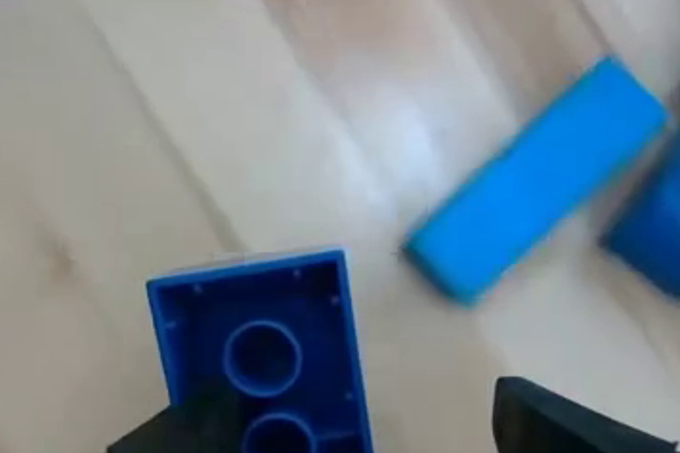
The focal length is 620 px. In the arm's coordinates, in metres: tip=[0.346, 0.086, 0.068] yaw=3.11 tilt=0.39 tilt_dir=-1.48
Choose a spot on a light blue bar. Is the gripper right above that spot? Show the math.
Light blue bar: pixel (533, 180)
Spot straight below the gripper: (374, 395)
Error right in the picture ≈ 0.045 m
Error up in the picture ≈ 0.049 m
Picture right, in the arm's axes = (cos(yaw), sin(yaw)) = (cos(3.11), sin(3.11)) = (-1.000, 0.032)
Picture up, in the arm's axes = (-sin(yaw), cos(yaw)) = (-0.032, -1.000)
Move = error right × picture right + error up × picture up = 0.045 × (-1.000, 0.032) + 0.049 × (-0.032, -1.000) = (-0.047, -0.048) m
Target = tip + move = (0.346, 0.086) + (-0.047, -0.048) = (0.299, 0.038) m
Distance to move = √((-0.047)² + (-0.048)²) = 0.067 m
Lined up (within 0.02 m)? 0.067 ≥ 0.02, so no
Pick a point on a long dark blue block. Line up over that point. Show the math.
Long dark blue block: pixel (274, 448)
Spot straight below the gripper: (374, 395)
Error right in the picture ≈ -0.018 m
Error up in the picture ≈ -0.010 m
Picture right, in the arm's axes = (cos(yaw), sin(yaw)) = (cos(3.11), sin(3.11)) = (-1.000, 0.032)
Picture up, in the arm's axes = (-sin(yaw), cos(yaw)) = (-0.032, -1.000)
Move = error right × picture right + error up × picture up = -0.018 × (-1.000, 0.032) + (-0.010) × (-0.032, -1.000) = (0.018, 0.009) m
Target = tip + move = (0.346, 0.086) + (0.018, 0.009) = (0.364, 0.095) m
Distance to move = √(0.018² + 0.009²) = 0.02012 m
Already lined up (within 0.02 m)? 0.02012 ≥ 0.02, so no
